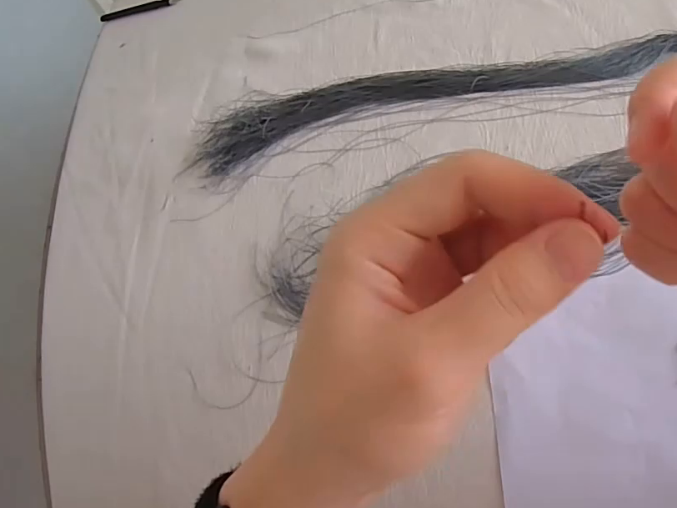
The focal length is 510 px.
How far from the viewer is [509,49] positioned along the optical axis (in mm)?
357

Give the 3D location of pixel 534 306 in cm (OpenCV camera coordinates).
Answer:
(5.0, 1.3, 12.3)

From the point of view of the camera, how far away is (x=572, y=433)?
9.79 inches

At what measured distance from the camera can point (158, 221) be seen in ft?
1.262

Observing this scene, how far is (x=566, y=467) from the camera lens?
0.243m

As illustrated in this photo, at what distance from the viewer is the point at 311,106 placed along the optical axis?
37.5 cm

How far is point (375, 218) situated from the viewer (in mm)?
146

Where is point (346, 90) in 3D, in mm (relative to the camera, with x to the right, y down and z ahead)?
(1, -124, 378)

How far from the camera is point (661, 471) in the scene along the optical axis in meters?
0.224

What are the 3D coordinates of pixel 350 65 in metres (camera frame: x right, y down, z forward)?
(0.002, -0.149, 0.389)

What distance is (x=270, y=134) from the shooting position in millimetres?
377

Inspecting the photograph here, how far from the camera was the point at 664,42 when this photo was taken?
323 millimetres
